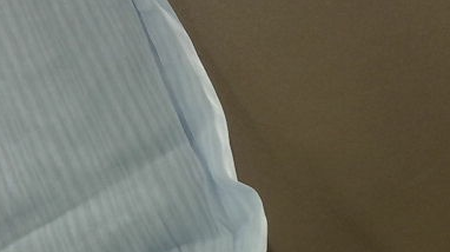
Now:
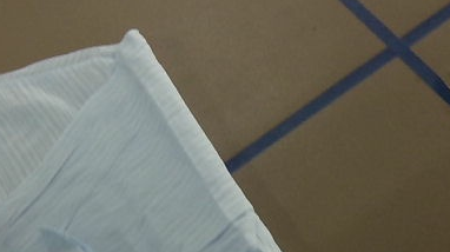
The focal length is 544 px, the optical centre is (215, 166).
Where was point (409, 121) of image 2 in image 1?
out of view
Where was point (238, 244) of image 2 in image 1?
out of view
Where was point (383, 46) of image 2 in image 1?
out of view
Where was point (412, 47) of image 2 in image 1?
out of view
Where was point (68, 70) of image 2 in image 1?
out of view
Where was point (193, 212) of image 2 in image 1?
out of view
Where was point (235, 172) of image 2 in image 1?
out of view
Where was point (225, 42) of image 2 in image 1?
out of view
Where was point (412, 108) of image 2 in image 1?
out of view
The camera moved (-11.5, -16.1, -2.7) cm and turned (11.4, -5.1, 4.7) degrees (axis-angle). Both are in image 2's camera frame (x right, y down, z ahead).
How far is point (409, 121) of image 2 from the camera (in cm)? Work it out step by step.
Same point in image 1: out of view, so can't triangulate
Depth ≈ 35.9 cm
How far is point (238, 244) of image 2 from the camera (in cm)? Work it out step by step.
Same point in image 1: out of view, so can't triangulate
Depth ≈ 34.6 cm
